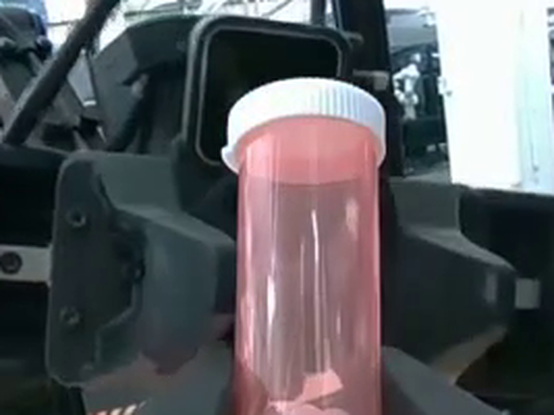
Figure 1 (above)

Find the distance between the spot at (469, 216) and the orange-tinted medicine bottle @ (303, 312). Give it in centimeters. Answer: 11.9 centimetres.
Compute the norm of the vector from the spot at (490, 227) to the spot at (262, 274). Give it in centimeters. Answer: 13.4 centimetres.
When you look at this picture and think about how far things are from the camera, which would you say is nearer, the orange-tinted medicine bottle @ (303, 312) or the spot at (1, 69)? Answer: The orange-tinted medicine bottle @ (303, 312).
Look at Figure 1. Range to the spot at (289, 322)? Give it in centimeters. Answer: 9.5 centimetres.
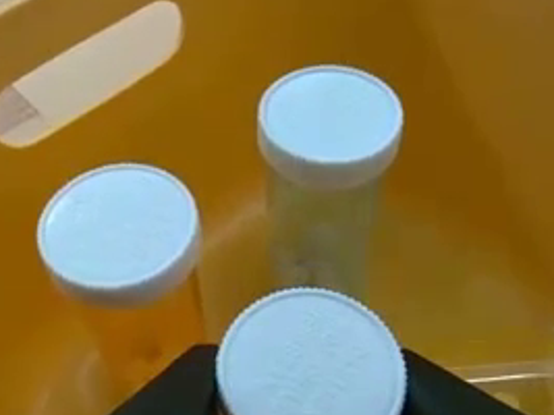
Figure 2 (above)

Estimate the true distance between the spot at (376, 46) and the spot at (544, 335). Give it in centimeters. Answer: 8.0 centimetres.
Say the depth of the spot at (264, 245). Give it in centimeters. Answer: 18.0 centimetres.
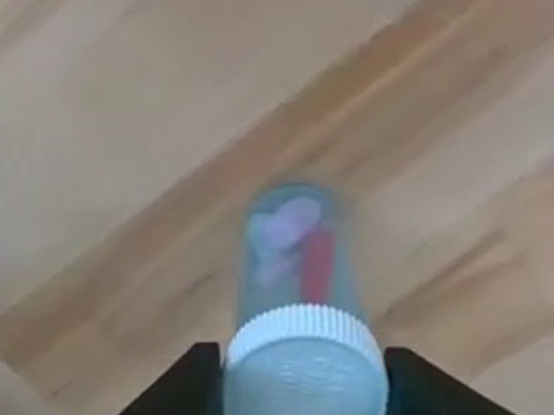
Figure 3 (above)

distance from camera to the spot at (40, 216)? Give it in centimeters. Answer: 15.5 centimetres.
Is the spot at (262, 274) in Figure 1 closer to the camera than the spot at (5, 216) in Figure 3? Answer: Yes.
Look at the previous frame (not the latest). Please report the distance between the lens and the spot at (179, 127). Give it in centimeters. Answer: 16.1 centimetres.
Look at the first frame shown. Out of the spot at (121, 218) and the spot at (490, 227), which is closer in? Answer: The spot at (121, 218).
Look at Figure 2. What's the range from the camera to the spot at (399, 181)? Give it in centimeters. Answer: 18.4 centimetres.
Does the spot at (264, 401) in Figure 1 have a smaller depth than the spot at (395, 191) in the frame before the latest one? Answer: Yes.
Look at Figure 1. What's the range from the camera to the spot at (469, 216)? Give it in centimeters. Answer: 20.1 centimetres.
